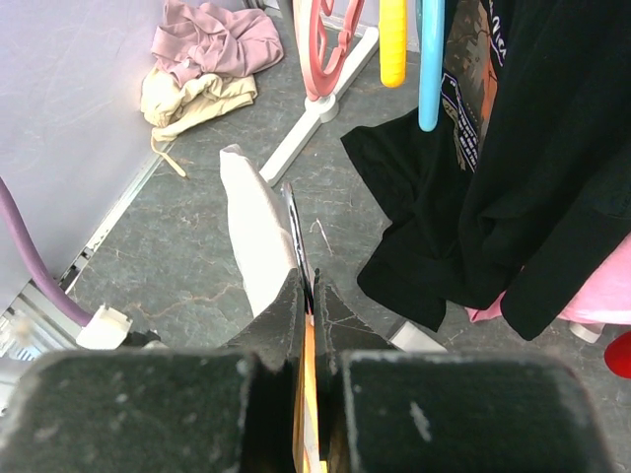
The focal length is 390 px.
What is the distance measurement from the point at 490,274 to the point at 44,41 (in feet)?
2.331

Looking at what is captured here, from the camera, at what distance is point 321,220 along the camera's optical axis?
0.621 metres

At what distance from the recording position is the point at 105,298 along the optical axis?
66.1 cm

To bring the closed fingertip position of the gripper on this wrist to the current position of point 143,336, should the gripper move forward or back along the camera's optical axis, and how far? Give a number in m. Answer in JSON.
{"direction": "forward", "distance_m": 0.058}

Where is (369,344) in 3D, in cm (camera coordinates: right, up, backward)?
(1.1, -2.2, -7.9)

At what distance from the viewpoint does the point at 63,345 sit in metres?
0.642

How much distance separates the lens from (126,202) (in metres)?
0.734

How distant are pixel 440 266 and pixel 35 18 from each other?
0.675m

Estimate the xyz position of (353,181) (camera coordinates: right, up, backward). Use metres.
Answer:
(0.063, 0.092, -0.634)

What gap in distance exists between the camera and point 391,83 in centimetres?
24.0

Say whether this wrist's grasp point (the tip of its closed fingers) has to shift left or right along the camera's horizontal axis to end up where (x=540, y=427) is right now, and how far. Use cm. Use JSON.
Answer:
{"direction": "right", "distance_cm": 2.0}

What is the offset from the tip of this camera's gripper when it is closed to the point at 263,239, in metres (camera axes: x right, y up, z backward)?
(-0.027, 0.016, -0.066)

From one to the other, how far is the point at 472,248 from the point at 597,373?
0.773ft

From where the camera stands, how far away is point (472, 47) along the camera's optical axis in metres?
0.446

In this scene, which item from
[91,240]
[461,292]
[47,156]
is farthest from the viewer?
[91,240]

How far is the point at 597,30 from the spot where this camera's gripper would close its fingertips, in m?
0.186

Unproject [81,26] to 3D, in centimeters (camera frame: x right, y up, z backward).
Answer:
(-37.3, 33.8, -60.8)

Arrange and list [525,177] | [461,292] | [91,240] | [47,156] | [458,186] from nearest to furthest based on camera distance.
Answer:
[525,177] < [461,292] < [458,186] < [47,156] < [91,240]

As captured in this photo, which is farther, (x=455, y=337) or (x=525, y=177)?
(x=455, y=337)

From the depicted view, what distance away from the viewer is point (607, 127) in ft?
0.640

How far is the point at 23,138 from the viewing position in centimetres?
60.4

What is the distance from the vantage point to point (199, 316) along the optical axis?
0.608m

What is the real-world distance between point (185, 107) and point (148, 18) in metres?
0.167

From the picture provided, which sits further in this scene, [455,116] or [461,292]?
[455,116]

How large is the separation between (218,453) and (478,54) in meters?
0.506

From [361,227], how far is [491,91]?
0.871ft
